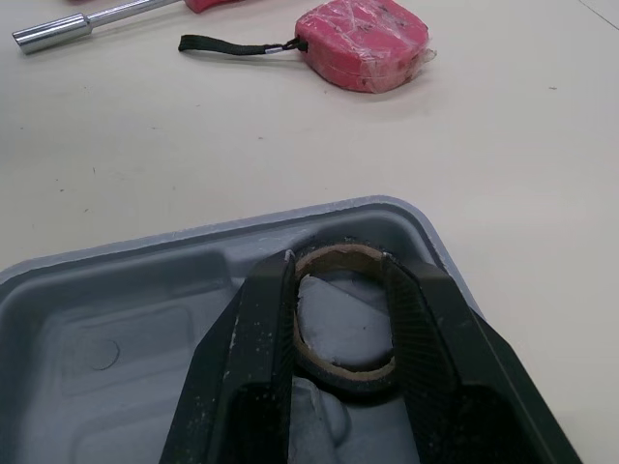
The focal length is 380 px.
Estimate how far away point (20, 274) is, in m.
0.093
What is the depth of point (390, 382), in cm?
9.0
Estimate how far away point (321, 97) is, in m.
0.173
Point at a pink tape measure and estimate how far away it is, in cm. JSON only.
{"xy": [366, 45], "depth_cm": 16.5}
